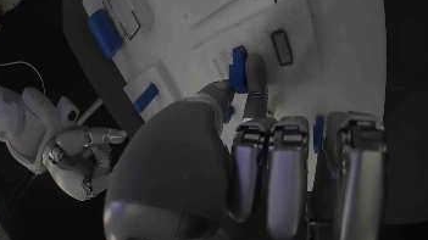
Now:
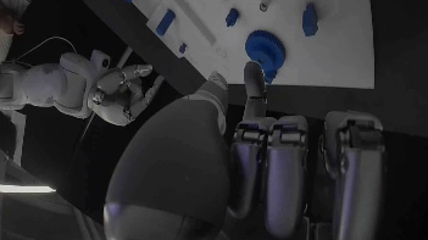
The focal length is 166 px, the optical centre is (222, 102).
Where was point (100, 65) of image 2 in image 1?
[66, 116]
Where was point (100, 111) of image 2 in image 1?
[55, 173]
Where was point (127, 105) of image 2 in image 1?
[89, 176]
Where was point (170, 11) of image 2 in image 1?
[153, 86]
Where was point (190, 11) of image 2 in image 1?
[177, 93]
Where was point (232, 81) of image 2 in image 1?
hidden
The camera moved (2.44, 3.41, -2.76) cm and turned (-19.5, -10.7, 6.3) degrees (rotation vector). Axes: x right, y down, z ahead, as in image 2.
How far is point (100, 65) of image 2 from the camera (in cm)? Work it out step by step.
In image 1: (66, 116)
Lens distortion: too large to triangulate
Depth by eye: about 29.3 cm
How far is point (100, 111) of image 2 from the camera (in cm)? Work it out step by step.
In image 1: (55, 173)
Lens distortion: too large to triangulate
Depth by eye: about 29.3 cm
